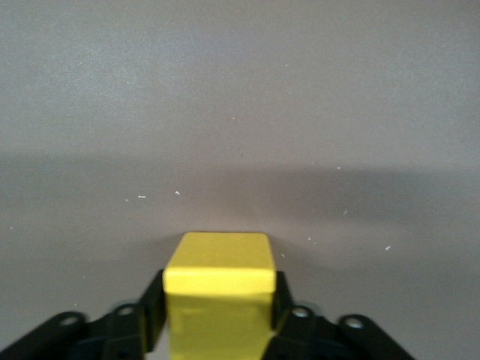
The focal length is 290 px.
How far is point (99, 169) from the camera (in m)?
0.172
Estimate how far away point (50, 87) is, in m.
0.164
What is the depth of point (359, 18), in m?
0.156
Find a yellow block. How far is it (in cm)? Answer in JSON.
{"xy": [219, 274], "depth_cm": 12.9}
